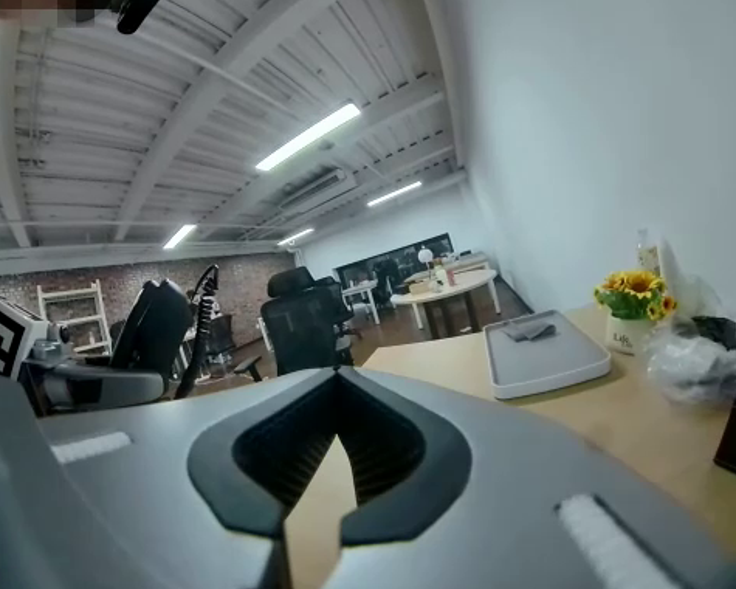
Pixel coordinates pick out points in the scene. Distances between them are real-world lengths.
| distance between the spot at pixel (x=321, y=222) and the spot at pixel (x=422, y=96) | 296 centimetres |
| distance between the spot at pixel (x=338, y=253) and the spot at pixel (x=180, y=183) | 300 centimetres |
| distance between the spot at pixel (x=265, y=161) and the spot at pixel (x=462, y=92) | 205 centimetres |
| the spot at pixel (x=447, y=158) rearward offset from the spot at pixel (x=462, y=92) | 229 centimetres |
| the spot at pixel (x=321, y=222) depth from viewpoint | 442 centimetres |
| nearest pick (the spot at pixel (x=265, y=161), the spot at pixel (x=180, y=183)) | the spot at pixel (x=265, y=161) |
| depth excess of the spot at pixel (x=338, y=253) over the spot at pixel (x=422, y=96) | 250 centimetres |
